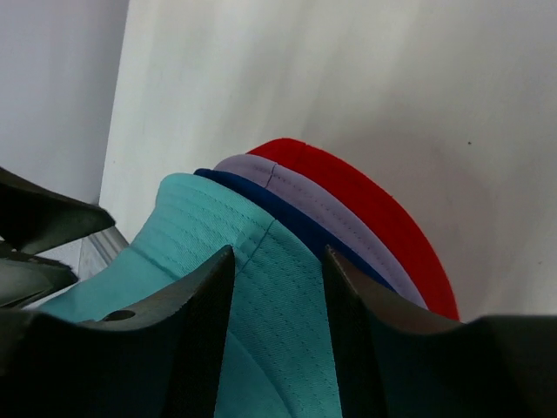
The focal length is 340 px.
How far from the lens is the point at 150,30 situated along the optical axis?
1.723 ft

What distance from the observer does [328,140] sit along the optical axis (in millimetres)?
329

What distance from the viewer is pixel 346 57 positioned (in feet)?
1.016

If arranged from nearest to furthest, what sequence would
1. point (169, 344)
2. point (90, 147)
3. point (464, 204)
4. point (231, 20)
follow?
point (169, 344) → point (464, 204) → point (231, 20) → point (90, 147)

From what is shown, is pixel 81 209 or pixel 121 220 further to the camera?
pixel 121 220

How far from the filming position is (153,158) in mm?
544

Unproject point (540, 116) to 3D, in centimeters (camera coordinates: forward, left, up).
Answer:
(21.9, -17.4, 6.2)

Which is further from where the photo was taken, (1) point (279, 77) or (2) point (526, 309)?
(1) point (279, 77)

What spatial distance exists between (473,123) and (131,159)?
1.726 ft

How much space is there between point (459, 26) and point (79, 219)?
0.305 metres

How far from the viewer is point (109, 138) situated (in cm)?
64.5

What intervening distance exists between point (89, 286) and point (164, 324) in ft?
0.457

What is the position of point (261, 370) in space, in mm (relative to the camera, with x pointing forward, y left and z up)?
(140, 7, -67)

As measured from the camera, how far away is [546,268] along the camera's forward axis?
0.724 ft

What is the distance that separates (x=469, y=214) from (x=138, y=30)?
56.2 centimetres

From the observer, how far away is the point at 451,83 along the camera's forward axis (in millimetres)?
253

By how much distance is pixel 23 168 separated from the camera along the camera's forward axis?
618 millimetres

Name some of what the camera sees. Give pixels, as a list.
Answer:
- dark blue hat (287, 219)
- red hat (370, 186)
- lilac hat (324, 206)
